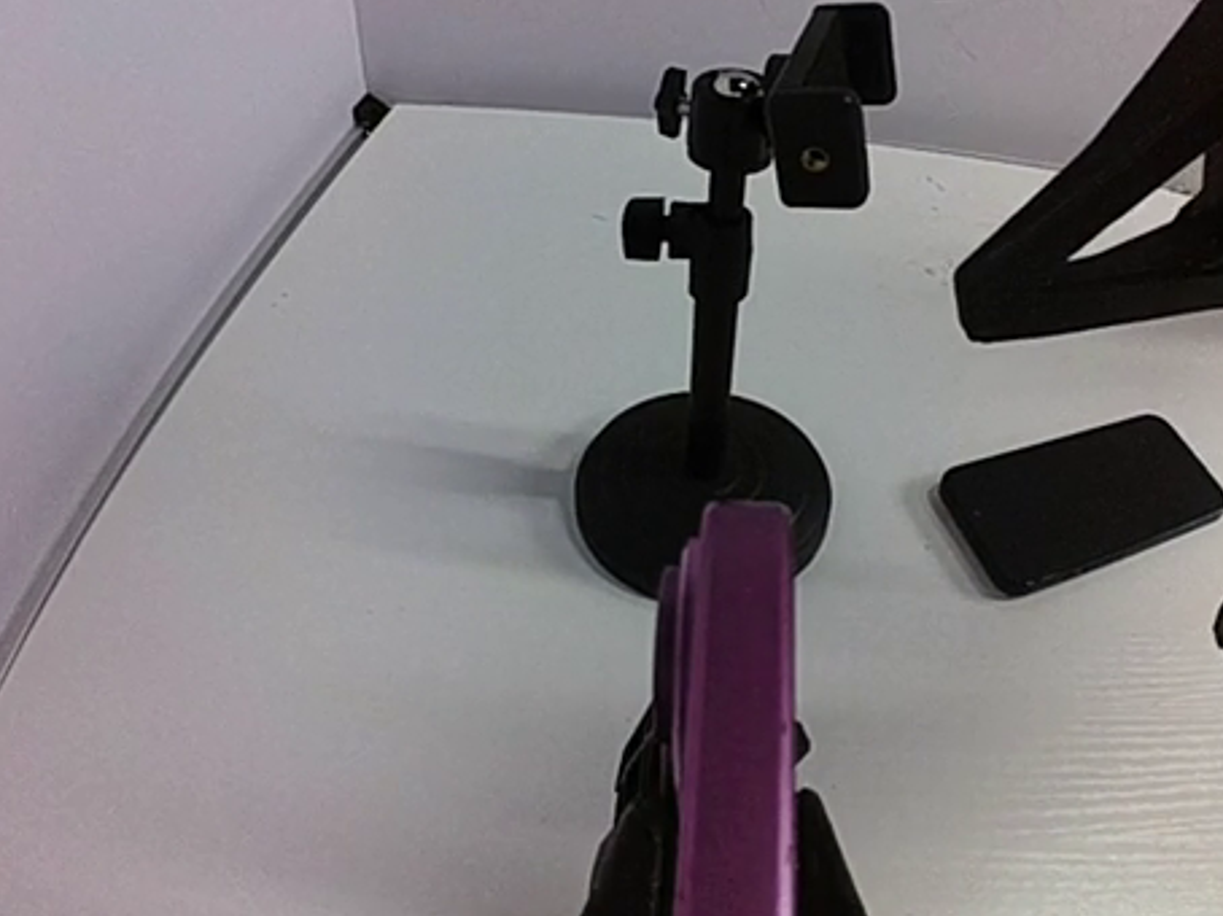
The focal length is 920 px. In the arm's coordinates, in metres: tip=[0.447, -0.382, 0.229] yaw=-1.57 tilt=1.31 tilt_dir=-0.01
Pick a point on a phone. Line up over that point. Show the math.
Phone: at (744, 656)
Spot straight below the gripper: (715, 842)
Offset right in the picture ~ 0.000 m
Offset up in the picture ~ -0.002 m
Picture right, in the arm's axes = (cos(yaw), sin(yaw)) = (cos(-1.57), sin(-1.57)) = (0.001, -1.000)
Picture up, in the arm's axes = (-sin(yaw), cos(yaw)) = (1.000, 0.001)
Move = offset right * picture right + offset up * picture up = 0.000 * (0.001, -1.000) + (-0.002) * (1.000, 0.001) = (-0.002, 0.000) m
Target = tip + move = (0.447, -0.382) + (-0.002, 0.000) = (0.445, -0.382) m
Distance to move = sqrt((-0.002)**2 + 0.000**2) = 0.002 m
Lined up before the move (within 0.02 m)? 0.002 < 0.02, so yes
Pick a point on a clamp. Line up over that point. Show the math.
Clamp: at (739, 276)
Spot straight below the gripper: (715, 842)
Offset right in the picture ~ 0.009 m
Offset up in the picture ~ 0.226 m
Picture right, in the arm's axes = (cos(yaw), sin(yaw)) = (cos(-1.57), sin(-1.57)) = (0.001, -1.000)
Picture up, in the arm's axes = (-sin(yaw), cos(yaw)) = (1.000, 0.001)
Move = offset right * picture right + offset up * picture up = 0.009 * (0.001, -1.000) + 0.226 * (1.000, 0.001) = (0.226, -0.009) m
Target = tip + move = (0.447, -0.382) + (0.226, -0.009) = (0.673, -0.391) m
Distance to move = sqrt(0.226**2 + (-0.009)**2) = 0.226 m
Lined up before the move (within 0.02 m)? 0.226 >= 0.02, so no
